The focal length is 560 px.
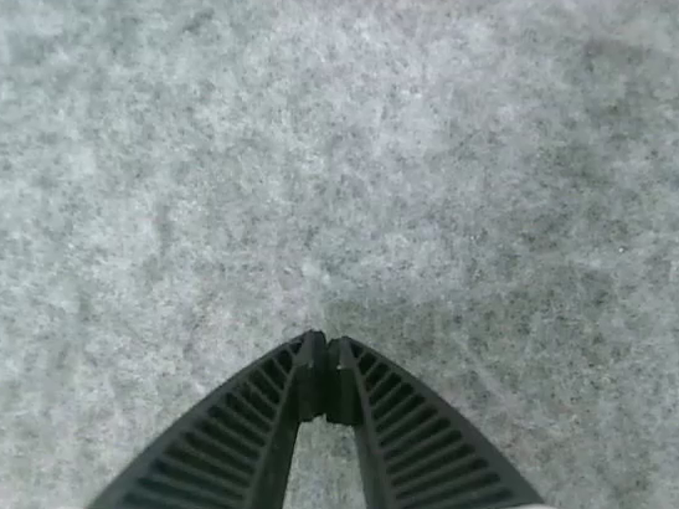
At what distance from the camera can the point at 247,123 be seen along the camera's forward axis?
0.538ft

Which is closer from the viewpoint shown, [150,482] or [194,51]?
[150,482]

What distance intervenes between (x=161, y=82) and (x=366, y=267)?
3.17 inches

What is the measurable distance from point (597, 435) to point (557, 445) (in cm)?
1.1

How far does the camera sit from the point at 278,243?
0.521 feet

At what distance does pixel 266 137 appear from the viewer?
163 mm

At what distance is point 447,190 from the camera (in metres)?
0.158

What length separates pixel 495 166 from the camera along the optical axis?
159mm

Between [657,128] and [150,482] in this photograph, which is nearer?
[150,482]

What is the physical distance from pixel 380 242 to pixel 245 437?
7.6 centimetres

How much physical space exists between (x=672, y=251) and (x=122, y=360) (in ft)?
0.512

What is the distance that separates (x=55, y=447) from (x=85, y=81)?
0.103 meters

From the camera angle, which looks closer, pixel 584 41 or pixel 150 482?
pixel 150 482

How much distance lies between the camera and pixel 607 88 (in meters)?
0.161

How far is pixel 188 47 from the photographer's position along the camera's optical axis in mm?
168

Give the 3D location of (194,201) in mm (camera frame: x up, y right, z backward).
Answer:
(15, -41, -162)

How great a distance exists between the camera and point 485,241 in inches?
6.14

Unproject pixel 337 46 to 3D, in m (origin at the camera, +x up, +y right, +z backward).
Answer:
(0.061, -0.001, -0.166)

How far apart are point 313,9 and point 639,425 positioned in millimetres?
150

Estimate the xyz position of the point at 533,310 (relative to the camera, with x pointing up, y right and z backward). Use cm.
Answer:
(-1.6, 5.4, -15.3)

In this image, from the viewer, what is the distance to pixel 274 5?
16.9cm
